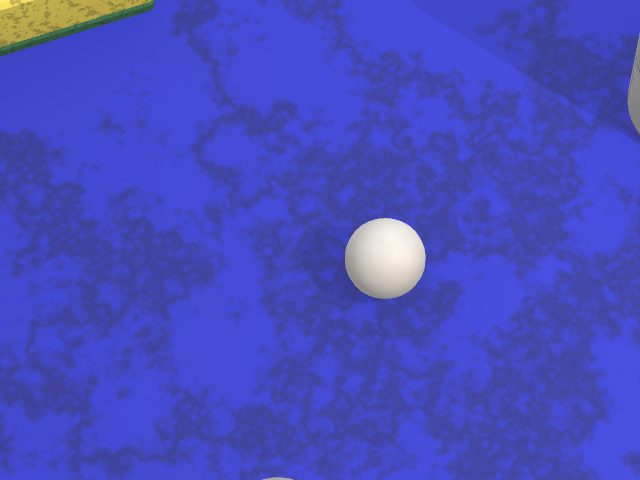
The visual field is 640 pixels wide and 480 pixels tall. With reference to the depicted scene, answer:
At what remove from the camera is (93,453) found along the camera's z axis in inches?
39.87

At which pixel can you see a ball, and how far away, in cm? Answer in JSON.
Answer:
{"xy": [385, 258], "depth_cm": 101.5}

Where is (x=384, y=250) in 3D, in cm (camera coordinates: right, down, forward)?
(2.5, 0.4, 101.6)

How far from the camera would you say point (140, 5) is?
3.593 feet

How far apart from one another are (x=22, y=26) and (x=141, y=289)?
0.404 feet

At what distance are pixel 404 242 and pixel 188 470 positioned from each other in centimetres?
12.1

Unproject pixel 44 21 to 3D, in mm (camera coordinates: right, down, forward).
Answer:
(-113, -90, 1079)

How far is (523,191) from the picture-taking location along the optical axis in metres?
1.062

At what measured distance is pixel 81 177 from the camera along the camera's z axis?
106.6cm

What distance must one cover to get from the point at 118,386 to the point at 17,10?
161mm

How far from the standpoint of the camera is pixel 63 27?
108.8cm

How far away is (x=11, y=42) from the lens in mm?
1084

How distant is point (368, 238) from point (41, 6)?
0.170 meters

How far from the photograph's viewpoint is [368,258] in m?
1.017

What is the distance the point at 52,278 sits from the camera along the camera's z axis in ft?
3.432

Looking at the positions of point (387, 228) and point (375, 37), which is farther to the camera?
point (375, 37)

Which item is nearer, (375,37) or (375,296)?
(375,296)
